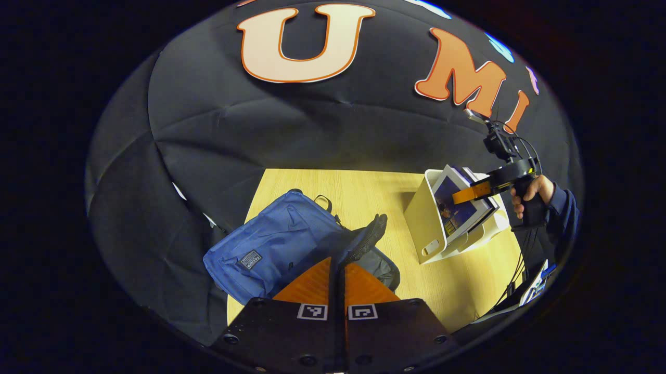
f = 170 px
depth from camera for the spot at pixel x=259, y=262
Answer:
About 0.245 m from the camera.
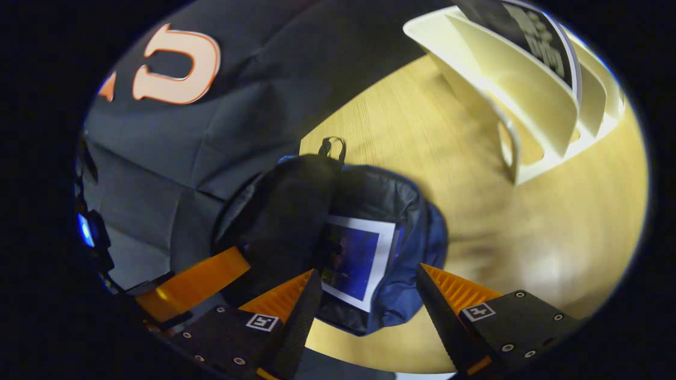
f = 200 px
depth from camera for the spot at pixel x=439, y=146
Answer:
About 0.281 m from the camera.
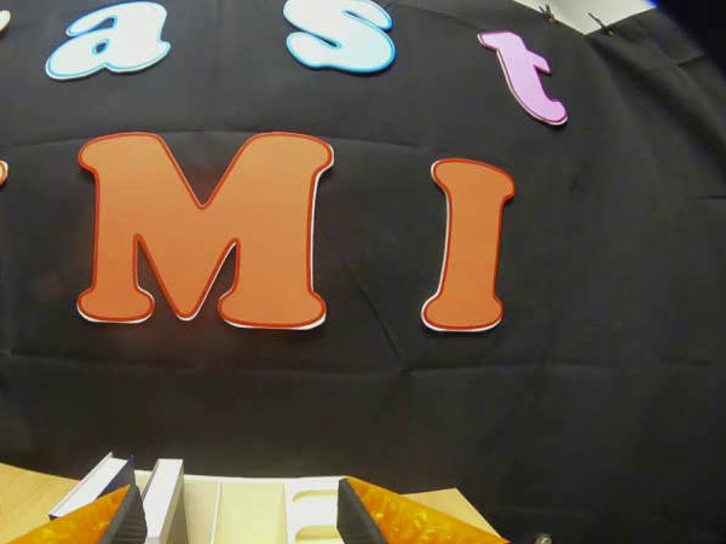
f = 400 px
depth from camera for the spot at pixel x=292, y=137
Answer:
About 0.522 m from the camera.
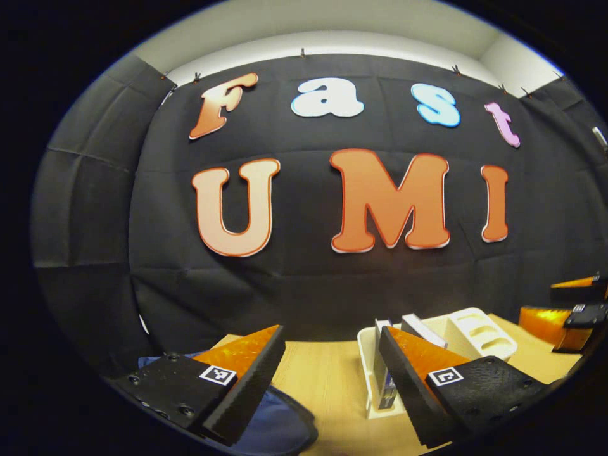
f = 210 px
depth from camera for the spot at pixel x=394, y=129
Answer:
About 0.502 m from the camera.
